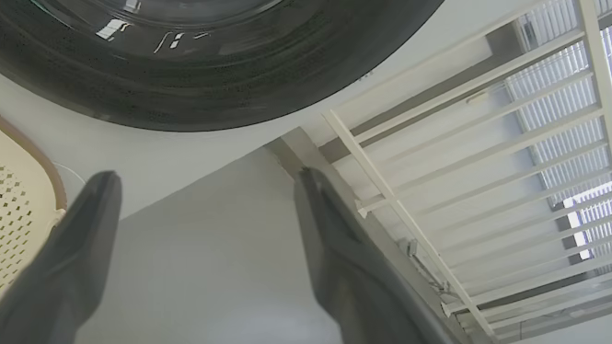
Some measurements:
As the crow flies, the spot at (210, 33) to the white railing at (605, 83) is 181.4 cm.
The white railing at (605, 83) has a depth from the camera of 179.9 cm.
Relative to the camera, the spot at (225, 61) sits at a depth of 40.9 cm.
